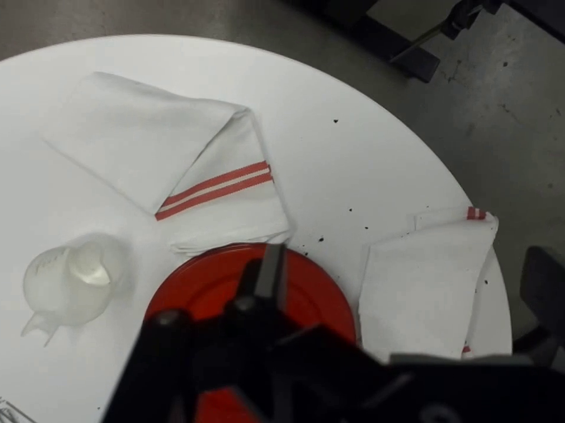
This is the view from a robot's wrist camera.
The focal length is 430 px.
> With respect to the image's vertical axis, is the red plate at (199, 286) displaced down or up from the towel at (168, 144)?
down
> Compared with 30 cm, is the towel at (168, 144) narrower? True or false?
True.
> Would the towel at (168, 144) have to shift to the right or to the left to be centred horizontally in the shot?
right
